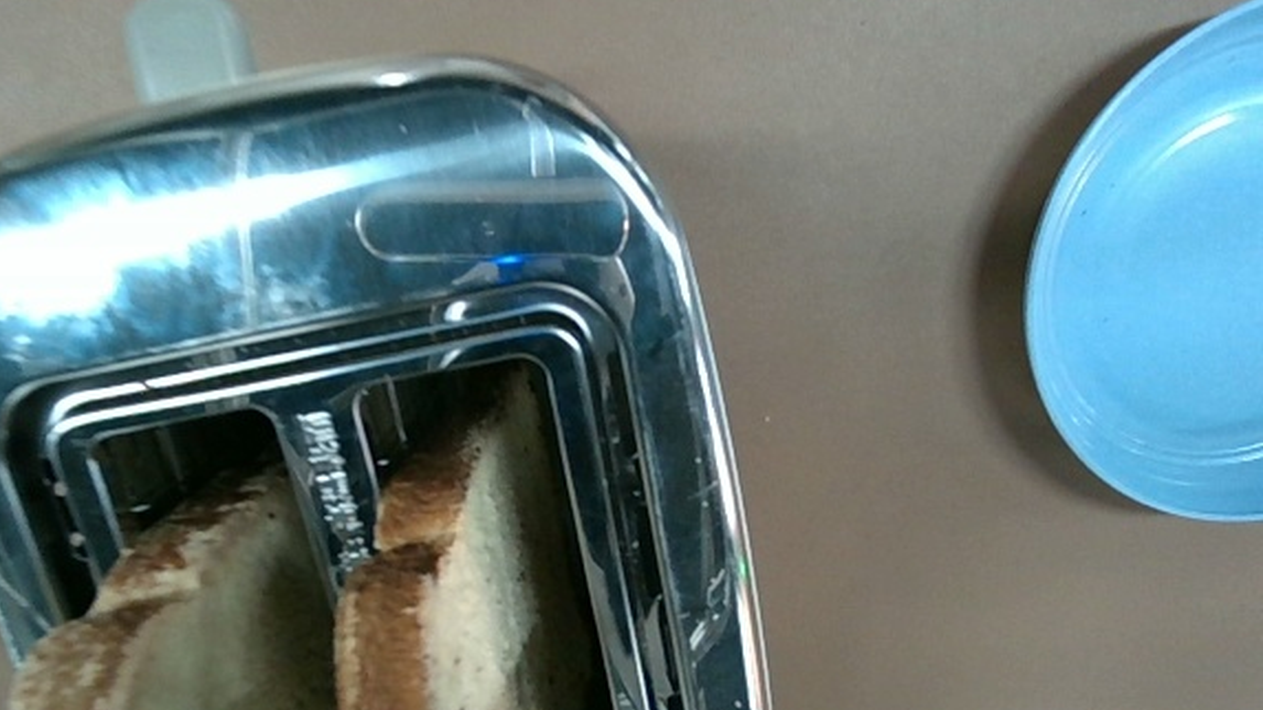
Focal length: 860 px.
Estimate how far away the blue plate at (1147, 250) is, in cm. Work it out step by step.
Actual size ≈ 16.5 cm
Edges: (1145, 69), (1145, 501)
Size in pixels = 501 - 69 = 432 px
Distance from the camera = focal length · actual size / size in pixels = 860 · 16.5 / 432 = 32.8 cm
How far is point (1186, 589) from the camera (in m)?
0.377
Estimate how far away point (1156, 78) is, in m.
0.297
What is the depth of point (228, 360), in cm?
15.4
